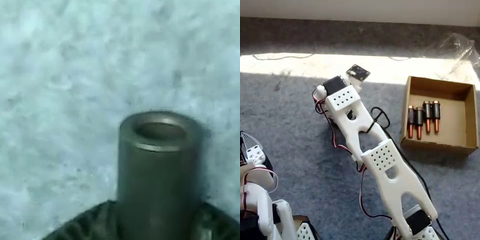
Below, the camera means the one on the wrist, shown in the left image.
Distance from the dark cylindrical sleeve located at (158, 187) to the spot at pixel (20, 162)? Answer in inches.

1.4 inches

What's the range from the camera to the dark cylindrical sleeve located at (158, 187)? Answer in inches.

3.9 inches

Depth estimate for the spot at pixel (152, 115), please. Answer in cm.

10.6 centimeters

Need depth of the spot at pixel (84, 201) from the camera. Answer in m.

0.119 meters

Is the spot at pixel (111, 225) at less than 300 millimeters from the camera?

Yes

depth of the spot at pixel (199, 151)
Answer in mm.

99 millimeters

